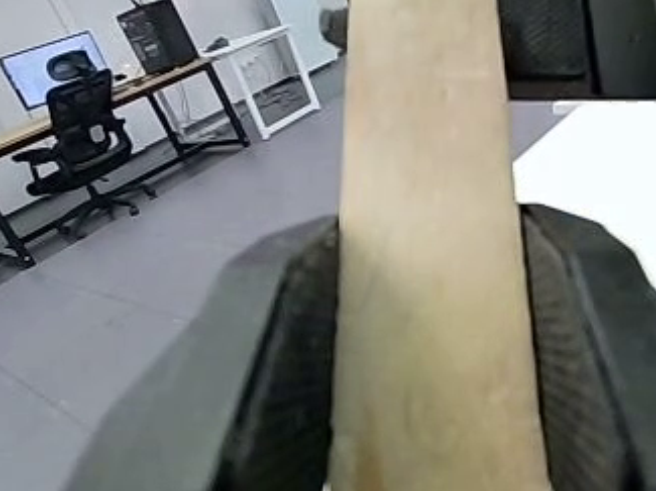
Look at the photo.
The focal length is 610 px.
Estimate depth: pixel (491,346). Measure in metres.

Roughly 0.081 m

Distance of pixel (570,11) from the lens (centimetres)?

Roughly 14.1 cm

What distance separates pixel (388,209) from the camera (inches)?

Roughly 3.6 in

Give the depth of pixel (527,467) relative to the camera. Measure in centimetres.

Roughly 7.5 cm

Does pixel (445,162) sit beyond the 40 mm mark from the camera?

Yes

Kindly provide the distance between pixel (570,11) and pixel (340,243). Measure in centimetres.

Roughly 9.5 cm

